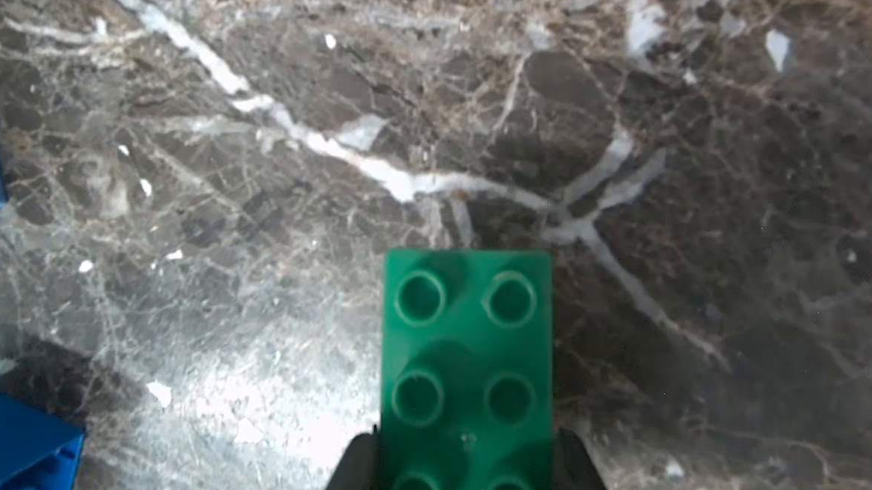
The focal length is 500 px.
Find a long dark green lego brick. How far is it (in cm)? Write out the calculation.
Pixel: (465, 427)
Opposite edges: (380, 428), (551, 429)
Size in pixels = sqrt((551 - 380)^2 + (429 - 428)^2) = 171 px
True size ≈ 3.0 cm
Distance from the camera = focal length * true size / size in pixels = 500 * 3.0 / 171 = 8.8 cm
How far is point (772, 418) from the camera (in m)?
0.12
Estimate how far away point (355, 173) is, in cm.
13.4
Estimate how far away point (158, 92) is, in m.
0.14
